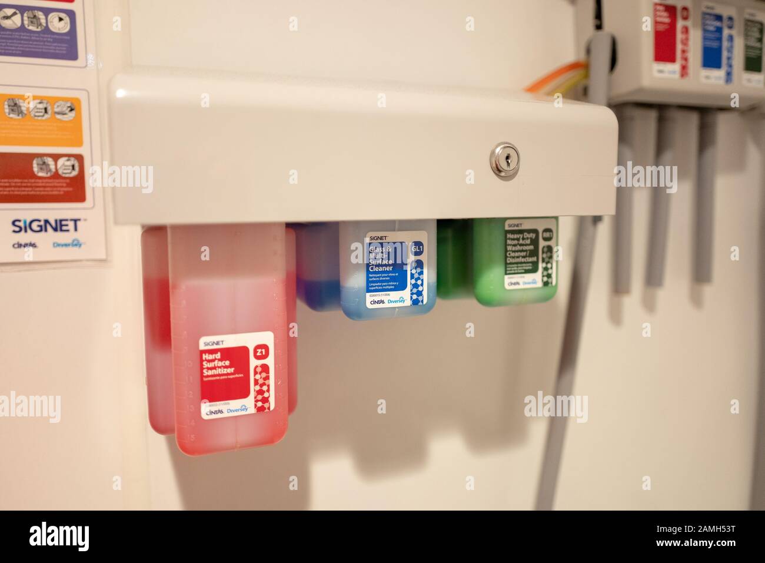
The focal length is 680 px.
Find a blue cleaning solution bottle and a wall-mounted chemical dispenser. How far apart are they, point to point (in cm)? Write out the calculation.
Blue cleaning solution bottle: pixel (387, 268), depth ≈ 52.6 cm
Wall-mounted chemical dispenser: pixel (349, 152), depth ≈ 47.9 cm
Offset in the image plane ≈ 8.5 cm
Depth offset = 52.6 − 47.9 = 4.7 cm
Distance = √(offset in the image plane² + depth offset²) = √(8.5² + 4.7²) = 9.7 cm
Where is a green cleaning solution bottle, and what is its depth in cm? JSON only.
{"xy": [514, 260], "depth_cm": 57.4}
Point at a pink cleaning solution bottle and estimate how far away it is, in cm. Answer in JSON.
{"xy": [229, 335], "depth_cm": 48.8}
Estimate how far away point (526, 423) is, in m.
0.75
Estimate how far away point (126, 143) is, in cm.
43.3
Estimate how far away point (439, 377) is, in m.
0.71
